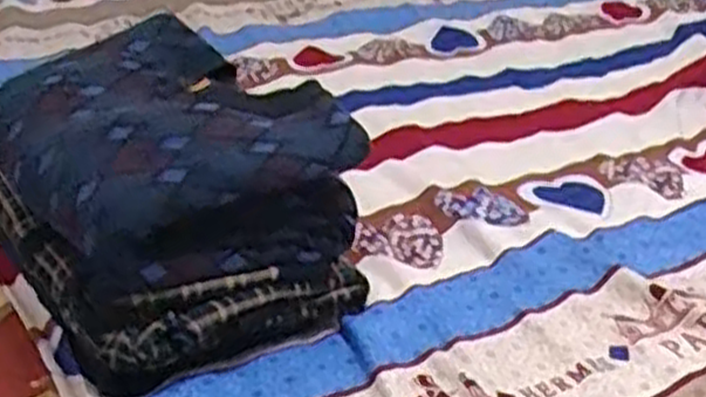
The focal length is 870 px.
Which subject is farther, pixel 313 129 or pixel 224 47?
pixel 224 47

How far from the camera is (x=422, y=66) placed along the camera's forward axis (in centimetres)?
133.0

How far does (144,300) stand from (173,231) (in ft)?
0.178

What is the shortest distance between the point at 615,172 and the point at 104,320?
0.638m

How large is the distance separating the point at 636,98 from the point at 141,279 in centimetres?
86.7

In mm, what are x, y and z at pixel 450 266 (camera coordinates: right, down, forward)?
(93, 65, 846)

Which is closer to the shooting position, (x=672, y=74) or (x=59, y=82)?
(x=59, y=82)

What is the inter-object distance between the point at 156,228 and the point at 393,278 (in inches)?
10.36

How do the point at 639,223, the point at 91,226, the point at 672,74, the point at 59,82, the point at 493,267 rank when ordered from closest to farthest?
the point at 91,226
the point at 59,82
the point at 493,267
the point at 639,223
the point at 672,74

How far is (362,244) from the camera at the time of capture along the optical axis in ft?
2.789

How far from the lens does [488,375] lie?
710 millimetres

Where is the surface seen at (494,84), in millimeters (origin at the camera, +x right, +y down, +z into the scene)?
(203, -163, 1263)

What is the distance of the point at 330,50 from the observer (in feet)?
4.350

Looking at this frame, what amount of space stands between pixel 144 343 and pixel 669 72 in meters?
0.966

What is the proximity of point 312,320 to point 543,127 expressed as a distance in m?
0.538

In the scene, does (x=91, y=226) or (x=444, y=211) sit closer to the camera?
(x=91, y=226)

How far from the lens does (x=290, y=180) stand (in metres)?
0.664

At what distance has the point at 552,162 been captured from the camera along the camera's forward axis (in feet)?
3.466

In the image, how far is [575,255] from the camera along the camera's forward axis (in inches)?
33.80

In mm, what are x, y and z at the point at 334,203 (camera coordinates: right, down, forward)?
(-15, 4, 708)

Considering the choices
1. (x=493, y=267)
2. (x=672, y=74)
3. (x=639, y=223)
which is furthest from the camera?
(x=672, y=74)

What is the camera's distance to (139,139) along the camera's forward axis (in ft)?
2.143

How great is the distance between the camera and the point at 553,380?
2.362ft
